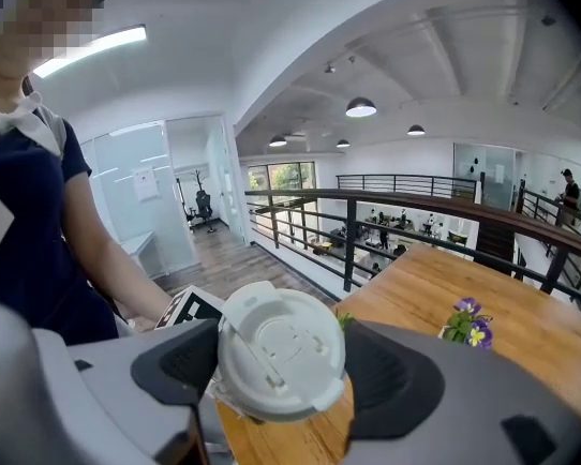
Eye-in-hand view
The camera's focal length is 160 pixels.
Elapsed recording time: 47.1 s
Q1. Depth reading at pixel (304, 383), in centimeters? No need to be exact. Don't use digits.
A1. six centimetres

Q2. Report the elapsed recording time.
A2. 47.1 s

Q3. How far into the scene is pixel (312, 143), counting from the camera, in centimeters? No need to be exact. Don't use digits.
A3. five hundred centimetres

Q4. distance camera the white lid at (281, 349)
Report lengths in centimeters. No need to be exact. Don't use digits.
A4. seven centimetres

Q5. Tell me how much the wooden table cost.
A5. The photo can't show what the wooden table cost.

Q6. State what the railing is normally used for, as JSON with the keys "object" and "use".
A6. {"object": "railing", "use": "keeping people from falling off a raised floor or stairs"}

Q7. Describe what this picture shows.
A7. A gripper holds a cup with a white lid beside a wooden table on an upper floor with railings, with a person in dark blue standing on the left and a busy work area visible below.

